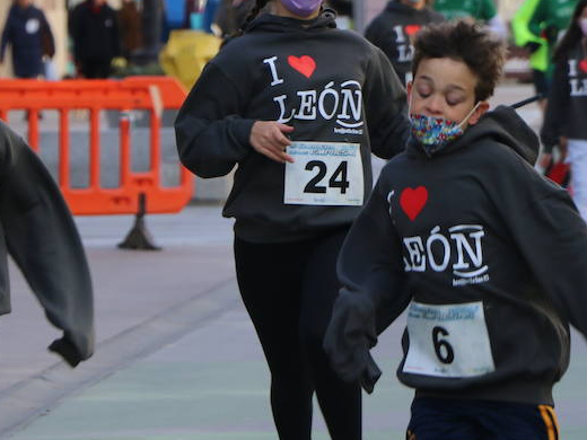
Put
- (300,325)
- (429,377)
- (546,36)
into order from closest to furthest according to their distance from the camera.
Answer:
(429,377) < (300,325) < (546,36)

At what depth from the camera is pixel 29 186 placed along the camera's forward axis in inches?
261

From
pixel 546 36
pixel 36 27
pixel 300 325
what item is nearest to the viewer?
pixel 300 325

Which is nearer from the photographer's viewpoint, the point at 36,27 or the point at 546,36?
the point at 546,36

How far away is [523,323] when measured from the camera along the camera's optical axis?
6259 millimetres

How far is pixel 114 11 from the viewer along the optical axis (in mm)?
39679

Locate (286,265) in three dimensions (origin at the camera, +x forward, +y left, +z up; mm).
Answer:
(8138, 21, -128)

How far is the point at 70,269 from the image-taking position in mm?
6702

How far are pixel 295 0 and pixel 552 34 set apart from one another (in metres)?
15.1

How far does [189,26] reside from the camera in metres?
37.0

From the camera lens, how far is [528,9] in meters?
25.0

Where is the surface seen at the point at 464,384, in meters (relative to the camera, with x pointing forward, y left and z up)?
(6.19, -0.36, -0.35)

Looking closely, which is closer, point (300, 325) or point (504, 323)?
point (504, 323)

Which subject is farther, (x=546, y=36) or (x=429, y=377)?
(x=546, y=36)

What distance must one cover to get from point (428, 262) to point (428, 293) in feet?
0.23

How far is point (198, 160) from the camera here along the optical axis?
8.14 metres

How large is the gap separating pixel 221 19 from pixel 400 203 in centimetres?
2439

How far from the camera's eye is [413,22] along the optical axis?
63.3ft

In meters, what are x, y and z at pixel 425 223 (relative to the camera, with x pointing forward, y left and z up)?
(6.30, -0.29, -0.01)

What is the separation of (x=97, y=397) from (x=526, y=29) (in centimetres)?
1279

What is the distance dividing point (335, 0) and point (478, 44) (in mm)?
28307

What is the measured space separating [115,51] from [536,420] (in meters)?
33.3

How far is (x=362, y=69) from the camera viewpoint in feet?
26.9
